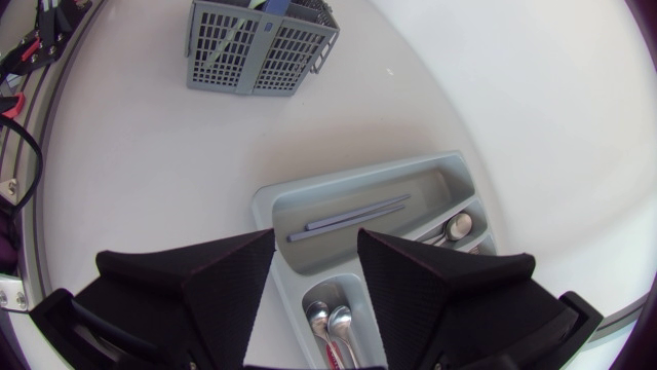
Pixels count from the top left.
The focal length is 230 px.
- the spot at (460, 84) minus the spot at (365, 172) depth: 35.0 centimetres.
- Euclidean distance the spot at (299, 327) to the spot at (265, 200): 10.9 centimetres.
- the spot at (213, 258) z distance from camera: 6.3 centimetres.
- the spot at (384, 106) depth estimate: 40.6 centimetres.
- the spot at (265, 200) depth from viewpoint: 19.0 centimetres.
